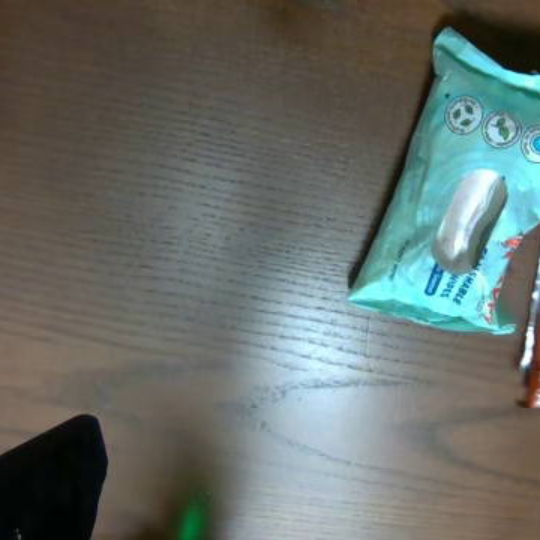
Input: Report the distance the teal packet at [515, 135] lies ahead of the fingertips along the gripper's heading.
Output: approx. 112 mm
Input: Looking at the image, how far left or right of the fingertips is the teal packet at [515, 135]?
Output: right by 66 mm
Input: What vertical correction in the tool frame aligns the tool tip with the teal packet at [515, 135]?
Output: up by 38 mm
